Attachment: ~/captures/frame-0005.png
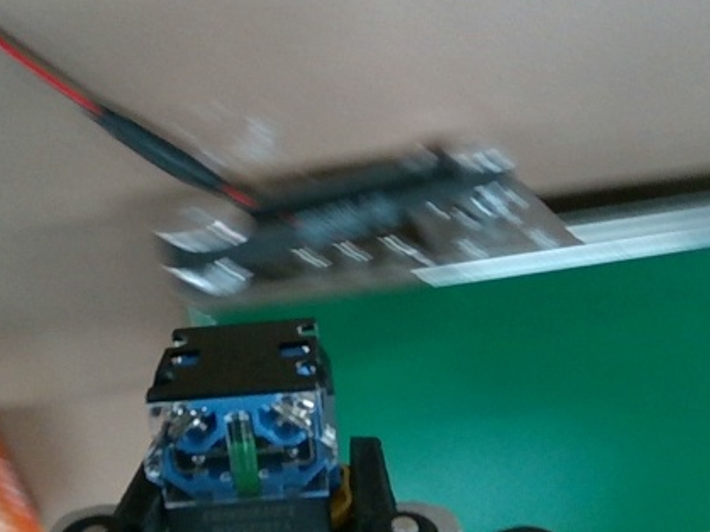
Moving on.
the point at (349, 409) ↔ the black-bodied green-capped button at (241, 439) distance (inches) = 4.8
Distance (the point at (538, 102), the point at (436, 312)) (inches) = 4.1
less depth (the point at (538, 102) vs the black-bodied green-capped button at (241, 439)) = black-bodied green-capped button at (241, 439)
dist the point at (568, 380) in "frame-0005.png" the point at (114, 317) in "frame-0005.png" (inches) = 7.5
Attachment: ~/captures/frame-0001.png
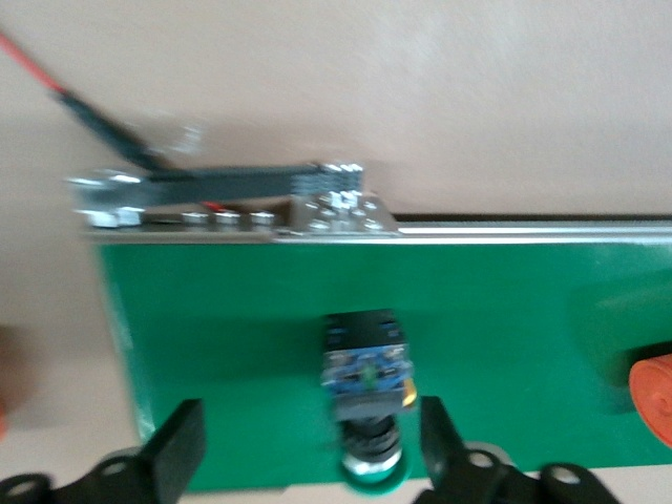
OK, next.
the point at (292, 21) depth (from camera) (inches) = 8.0
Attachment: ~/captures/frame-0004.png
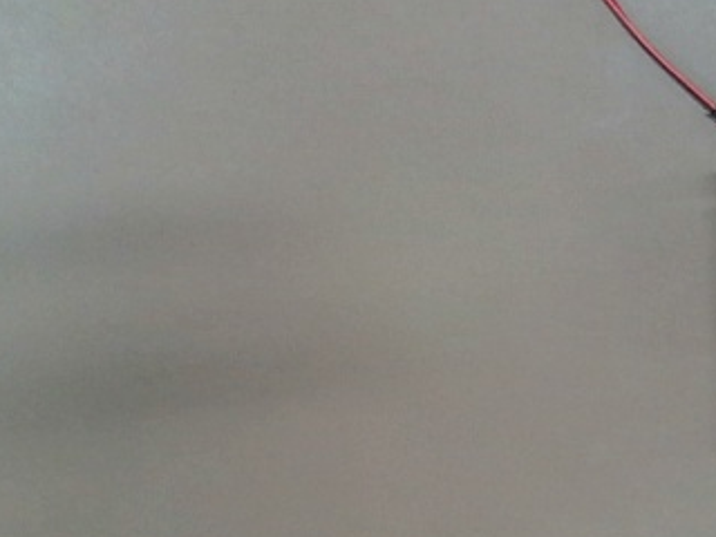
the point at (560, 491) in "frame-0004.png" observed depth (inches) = 22.8
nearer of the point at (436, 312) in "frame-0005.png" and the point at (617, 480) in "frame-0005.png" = point at (436, 312) in "frame-0005.png"
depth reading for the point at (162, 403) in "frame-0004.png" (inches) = 23.2
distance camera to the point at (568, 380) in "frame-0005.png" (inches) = 9.8
